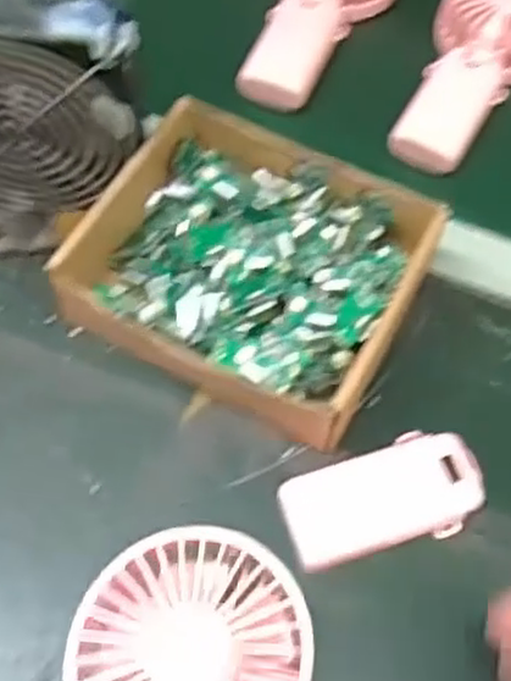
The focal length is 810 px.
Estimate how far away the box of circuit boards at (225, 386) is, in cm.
43.8
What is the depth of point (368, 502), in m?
0.394
